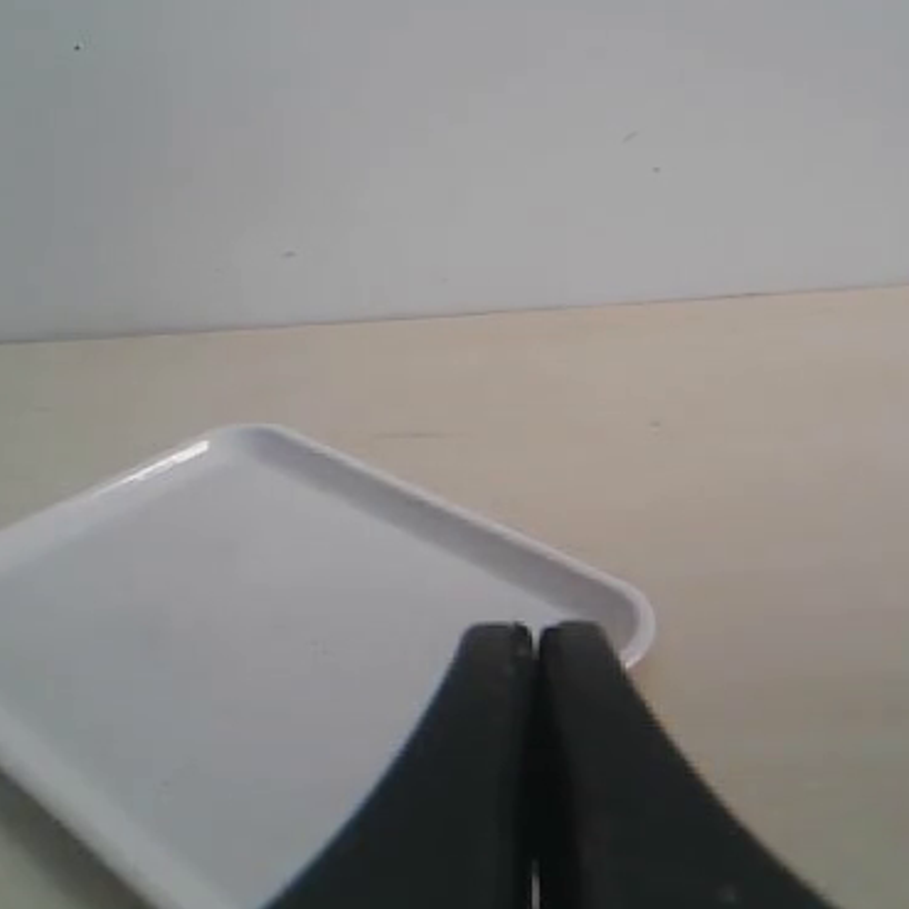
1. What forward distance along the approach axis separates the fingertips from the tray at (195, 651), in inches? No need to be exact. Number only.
11
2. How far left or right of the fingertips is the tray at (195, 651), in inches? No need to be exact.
left by 5
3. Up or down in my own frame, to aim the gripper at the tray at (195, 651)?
down
